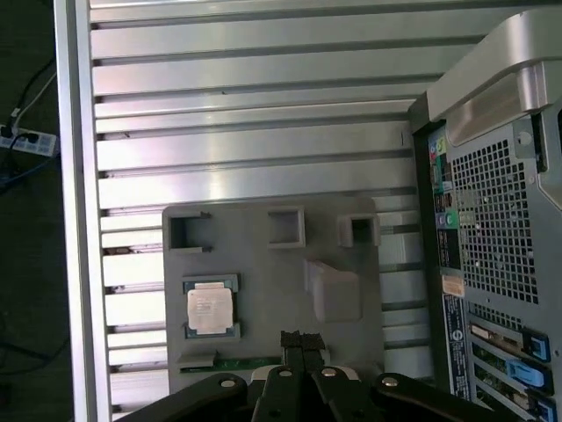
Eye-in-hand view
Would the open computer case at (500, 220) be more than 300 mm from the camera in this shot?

nope

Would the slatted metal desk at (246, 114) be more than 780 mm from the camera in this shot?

nope

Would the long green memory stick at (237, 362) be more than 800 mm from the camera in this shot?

nope

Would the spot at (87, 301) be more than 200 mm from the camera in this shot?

yep

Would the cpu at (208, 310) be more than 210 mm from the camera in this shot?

yep

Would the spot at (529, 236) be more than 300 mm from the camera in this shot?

nope

